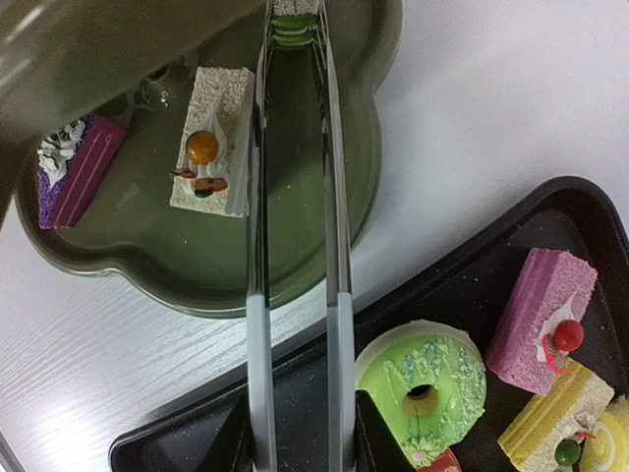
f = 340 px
### the depth at pixel <38, 340>?
About 7.6in.

### For this image, determine the depth of pixel <420, 399>.
Roughly 5.8in.

### How far do you reckon pixel <280, 146> is from pixel <378, 50>?
Around 2.8in.

### distance from camera to pixel <352, 84>?
That's 6.1in.

### Please tell me the depth of pixel <378, 50> as seen from the camera.
The camera is 5.9in from pixel <378, 50>.

